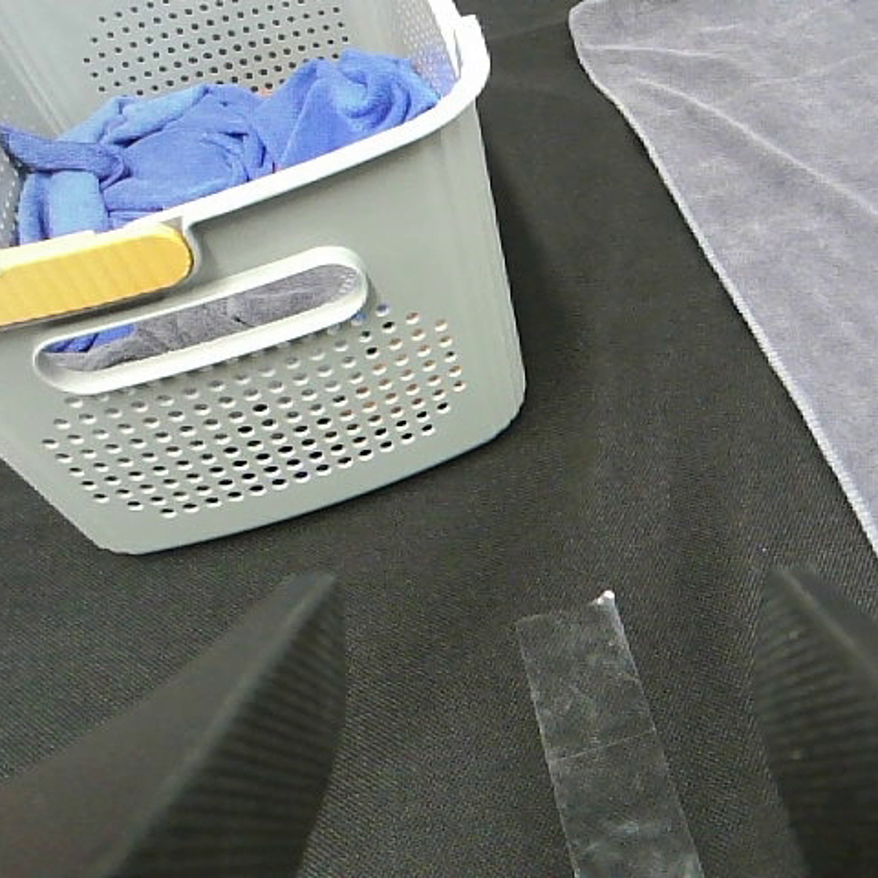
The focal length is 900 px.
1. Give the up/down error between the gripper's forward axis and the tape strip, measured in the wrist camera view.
Down 0.180 metres
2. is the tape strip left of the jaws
No
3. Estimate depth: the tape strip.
0.361 metres
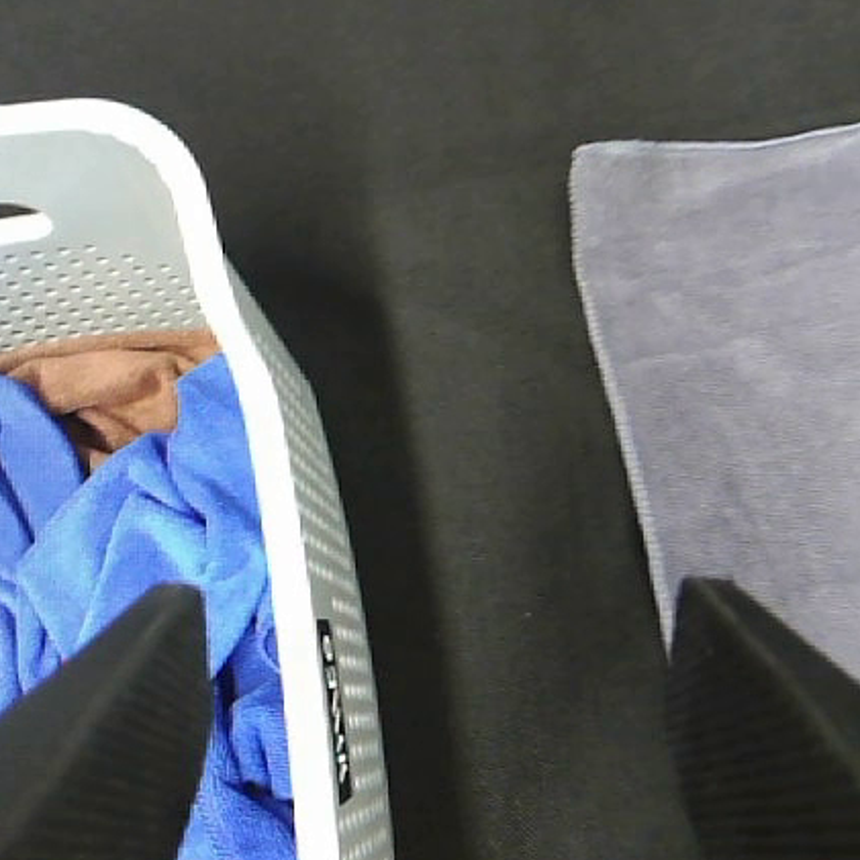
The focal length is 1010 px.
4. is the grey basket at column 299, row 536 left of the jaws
Yes
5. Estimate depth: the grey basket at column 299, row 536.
0.304 metres
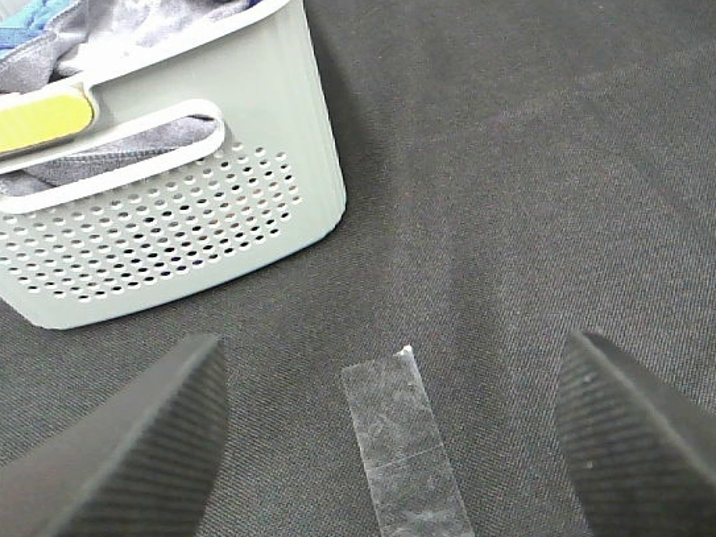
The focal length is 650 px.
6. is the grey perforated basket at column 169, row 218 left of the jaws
Yes
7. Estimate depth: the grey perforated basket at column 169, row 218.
0.376 metres
